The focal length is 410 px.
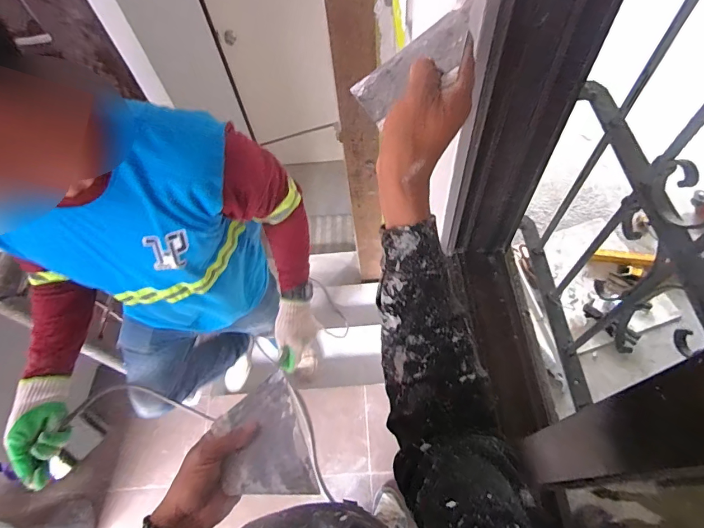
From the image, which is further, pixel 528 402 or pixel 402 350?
pixel 528 402

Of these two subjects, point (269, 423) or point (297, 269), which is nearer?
point (269, 423)

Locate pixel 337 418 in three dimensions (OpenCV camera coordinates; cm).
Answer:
(-5.7, 61.9, 163.2)

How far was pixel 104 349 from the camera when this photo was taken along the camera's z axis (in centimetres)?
120.5

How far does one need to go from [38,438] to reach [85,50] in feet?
3.348

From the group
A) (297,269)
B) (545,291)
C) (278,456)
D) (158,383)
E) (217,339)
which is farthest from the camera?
(217,339)

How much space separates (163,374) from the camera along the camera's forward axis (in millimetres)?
1135

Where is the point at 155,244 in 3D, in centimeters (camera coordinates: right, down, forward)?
(-31.4, -3.1, 64.8)

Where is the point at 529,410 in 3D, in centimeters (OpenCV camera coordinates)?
(25.2, 20.9, 57.9)

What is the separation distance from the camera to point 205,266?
0.758m

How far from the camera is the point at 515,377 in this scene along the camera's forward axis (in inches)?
23.78

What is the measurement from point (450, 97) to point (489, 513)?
30.3 centimetres

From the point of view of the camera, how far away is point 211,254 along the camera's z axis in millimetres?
744

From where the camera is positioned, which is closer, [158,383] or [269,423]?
[269,423]

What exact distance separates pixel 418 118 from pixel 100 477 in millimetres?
1899

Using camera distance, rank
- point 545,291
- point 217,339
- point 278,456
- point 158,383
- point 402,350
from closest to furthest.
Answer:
point 402,350, point 278,456, point 545,291, point 158,383, point 217,339

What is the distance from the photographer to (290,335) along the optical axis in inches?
35.90

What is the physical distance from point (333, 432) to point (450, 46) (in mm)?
1535

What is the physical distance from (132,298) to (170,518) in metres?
0.494

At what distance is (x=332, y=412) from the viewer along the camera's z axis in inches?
64.92

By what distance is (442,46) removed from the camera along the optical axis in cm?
36.6

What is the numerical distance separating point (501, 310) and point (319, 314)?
5.781ft

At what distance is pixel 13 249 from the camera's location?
0.732m
